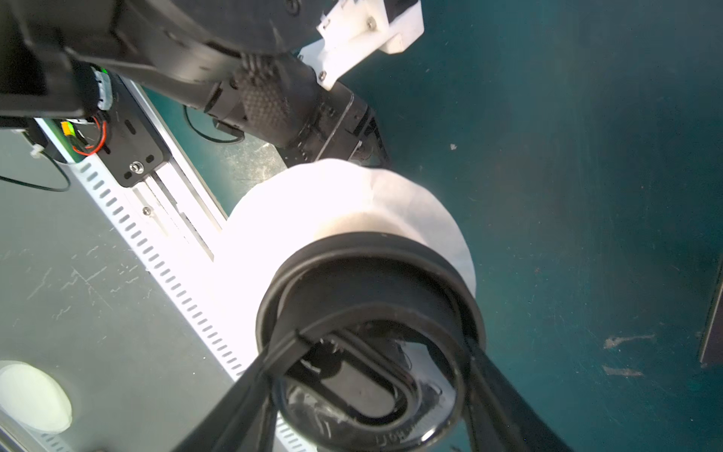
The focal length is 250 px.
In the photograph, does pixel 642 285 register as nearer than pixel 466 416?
No

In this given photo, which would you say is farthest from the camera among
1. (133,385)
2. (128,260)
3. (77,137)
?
(133,385)

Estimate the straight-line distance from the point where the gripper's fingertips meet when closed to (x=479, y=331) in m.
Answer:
0.05

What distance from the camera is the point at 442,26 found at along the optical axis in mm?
239

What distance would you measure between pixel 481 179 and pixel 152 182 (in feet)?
1.23

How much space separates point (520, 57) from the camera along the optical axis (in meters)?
0.24

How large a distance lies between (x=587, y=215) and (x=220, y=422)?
353 mm

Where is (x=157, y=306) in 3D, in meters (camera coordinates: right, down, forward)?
(-0.273, 0.109, 0.339)

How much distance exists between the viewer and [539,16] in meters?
0.23

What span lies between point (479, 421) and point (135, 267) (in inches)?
16.18

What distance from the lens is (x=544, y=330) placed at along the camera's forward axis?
12.16 inches

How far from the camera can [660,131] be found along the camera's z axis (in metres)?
0.25

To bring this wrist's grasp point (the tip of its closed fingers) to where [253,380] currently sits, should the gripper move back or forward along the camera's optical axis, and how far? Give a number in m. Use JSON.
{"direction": "back", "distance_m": 0.017}

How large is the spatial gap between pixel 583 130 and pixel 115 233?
544mm

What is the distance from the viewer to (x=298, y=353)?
7.7 centimetres

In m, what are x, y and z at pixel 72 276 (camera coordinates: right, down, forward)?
(-0.386, 0.072, 0.338)

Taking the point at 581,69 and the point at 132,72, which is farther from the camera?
the point at 581,69

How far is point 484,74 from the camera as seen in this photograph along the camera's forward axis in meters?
0.25

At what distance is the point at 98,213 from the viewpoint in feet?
1.02

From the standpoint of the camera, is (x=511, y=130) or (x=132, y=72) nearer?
(x=132, y=72)

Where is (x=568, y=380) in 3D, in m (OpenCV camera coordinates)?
(0.266, 0.194, 0.324)

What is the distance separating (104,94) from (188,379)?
351 mm

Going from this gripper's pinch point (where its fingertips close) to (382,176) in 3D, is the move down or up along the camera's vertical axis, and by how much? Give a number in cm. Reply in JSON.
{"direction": "up", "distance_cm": 6.9}

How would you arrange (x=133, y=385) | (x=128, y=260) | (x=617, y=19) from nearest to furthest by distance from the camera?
(x=617, y=19) → (x=128, y=260) → (x=133, y=385)

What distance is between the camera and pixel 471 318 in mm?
94

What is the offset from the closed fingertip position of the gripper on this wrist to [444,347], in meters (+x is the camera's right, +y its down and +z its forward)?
(0.025, -0.014, -0.017)

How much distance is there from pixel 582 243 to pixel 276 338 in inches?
13.29
